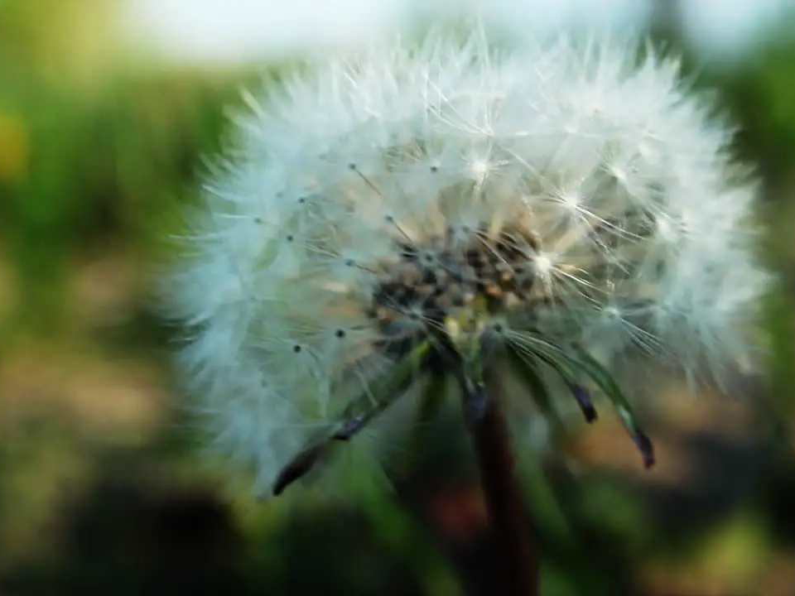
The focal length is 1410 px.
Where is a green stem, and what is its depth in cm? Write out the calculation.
Location: (504, 495)
Endpoints: (485, 370), (522, 595)
Span in pixels = sqrt((522 - 485)^2 + (595 - 370)^2) = 228 px
Actual span: about 1.6 cm
Depth = focal length * actual span / span in pixels = 1410 * 1.6 / 228 = 9.9 cm
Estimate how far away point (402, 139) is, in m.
0.105
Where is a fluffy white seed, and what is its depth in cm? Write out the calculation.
Location: (436, 196)
Endpoints: (166, 285), (738, 170)
Span in pixels = sqrt((738 - 166)^2 + (285 - 170)^2) = 583 px
Actual span: about 4.4 cm
Depth = focal length * actual span / span in pixels = 1410 * 4.4 / 583 = 10.6 cm
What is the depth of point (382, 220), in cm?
10.5
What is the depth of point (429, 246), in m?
0.105
